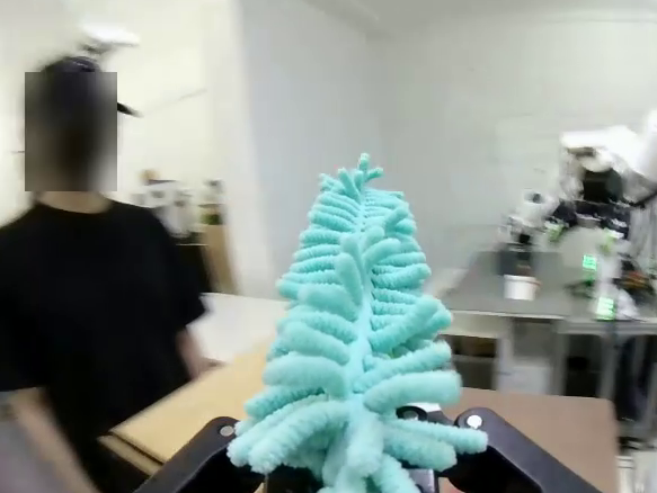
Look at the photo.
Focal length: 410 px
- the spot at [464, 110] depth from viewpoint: 3.05 m
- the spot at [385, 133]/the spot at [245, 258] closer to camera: the spot at [245, 258]
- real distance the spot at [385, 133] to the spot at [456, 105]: 0.66 m
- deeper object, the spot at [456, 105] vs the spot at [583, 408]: the spot at [456, 105]
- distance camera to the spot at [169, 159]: 2.97 m
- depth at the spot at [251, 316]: 1.70 m
